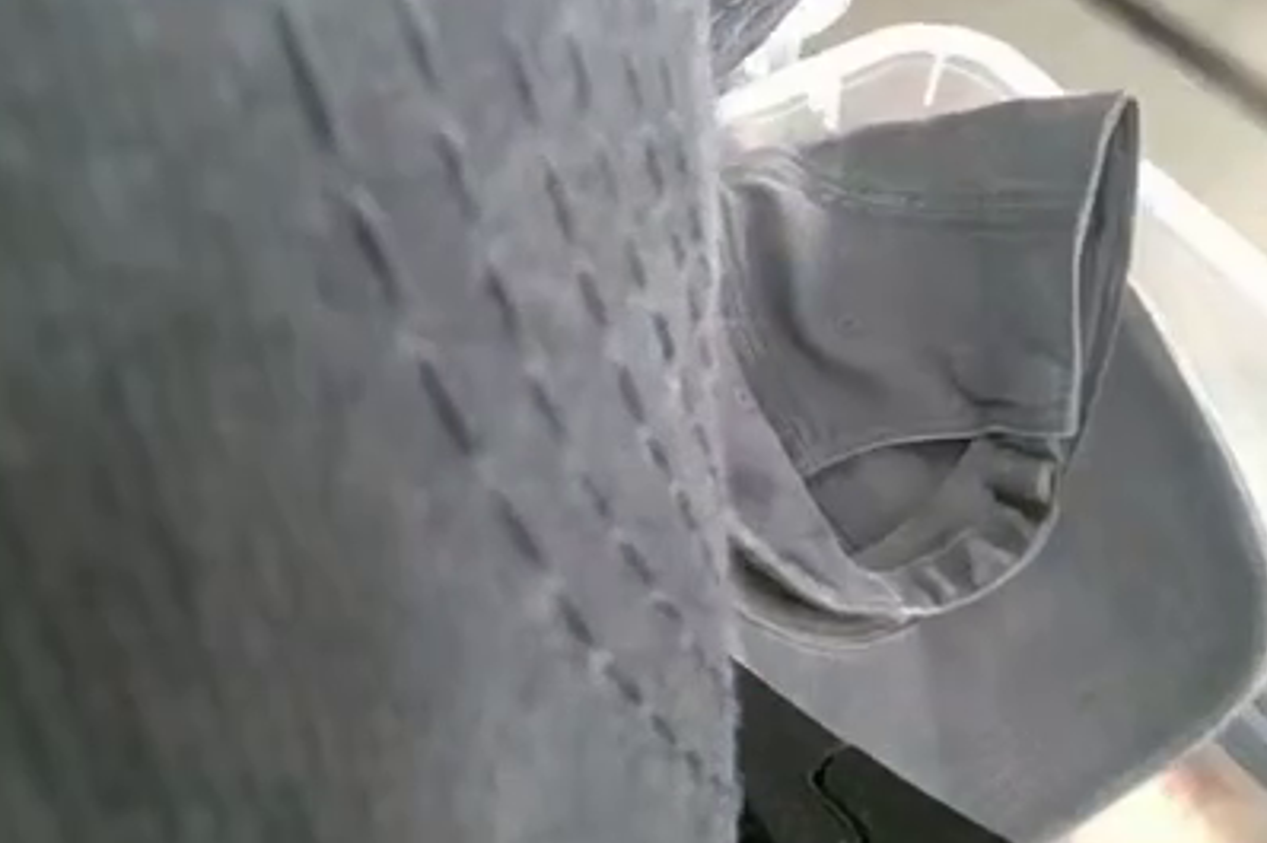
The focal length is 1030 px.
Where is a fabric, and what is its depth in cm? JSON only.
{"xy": [931, 236], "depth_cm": 30.2}
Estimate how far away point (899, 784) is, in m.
0.068
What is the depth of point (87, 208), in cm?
4.6
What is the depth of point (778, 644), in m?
0.296
